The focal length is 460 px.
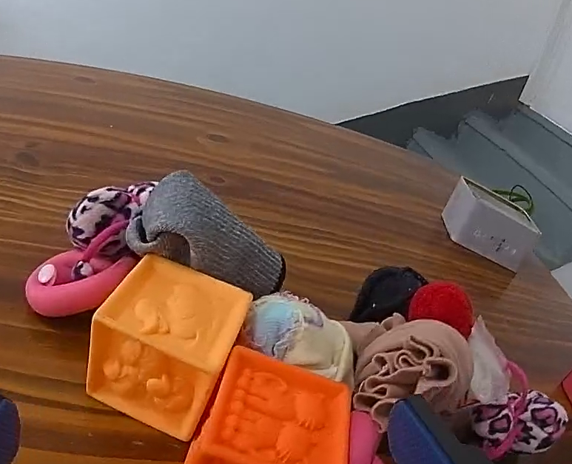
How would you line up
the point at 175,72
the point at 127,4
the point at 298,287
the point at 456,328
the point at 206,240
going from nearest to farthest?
the point at 206,240
the point at 456,328
the point at 298,287
the point at 127,4
the point at 175,72

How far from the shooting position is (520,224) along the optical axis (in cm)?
48.9

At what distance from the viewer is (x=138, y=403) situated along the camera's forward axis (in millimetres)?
179

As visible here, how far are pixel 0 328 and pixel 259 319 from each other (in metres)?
0.13

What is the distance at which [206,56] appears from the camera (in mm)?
1735

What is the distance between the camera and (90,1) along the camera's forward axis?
5.028 ft

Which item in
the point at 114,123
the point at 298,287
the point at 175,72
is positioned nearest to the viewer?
the point at 298,287

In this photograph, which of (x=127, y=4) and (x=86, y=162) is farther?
(x=127, y=4)

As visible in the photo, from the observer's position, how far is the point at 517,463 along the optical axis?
0.24 m

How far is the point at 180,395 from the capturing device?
17.0 cm

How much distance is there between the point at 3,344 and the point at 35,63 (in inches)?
21.25

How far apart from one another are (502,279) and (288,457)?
1.387ft

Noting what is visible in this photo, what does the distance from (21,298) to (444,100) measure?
204.4 cm

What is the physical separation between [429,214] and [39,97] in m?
0.49

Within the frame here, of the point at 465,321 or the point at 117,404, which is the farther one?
the point at 465,321

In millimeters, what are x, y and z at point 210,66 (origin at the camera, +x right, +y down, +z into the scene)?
(-286, -680, 1757)

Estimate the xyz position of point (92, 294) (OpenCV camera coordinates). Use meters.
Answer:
(-0.094, 0.030, 0.206)

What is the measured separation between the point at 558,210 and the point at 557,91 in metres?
0.76

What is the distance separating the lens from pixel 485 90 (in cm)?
193.3

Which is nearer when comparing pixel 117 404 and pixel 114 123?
pixel 117 404

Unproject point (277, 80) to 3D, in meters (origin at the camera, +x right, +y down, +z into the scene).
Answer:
(-0.018, -0.627, 1.827)

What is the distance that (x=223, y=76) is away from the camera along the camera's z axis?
178.7 centimetres

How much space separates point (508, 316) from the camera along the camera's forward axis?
1.348 feet
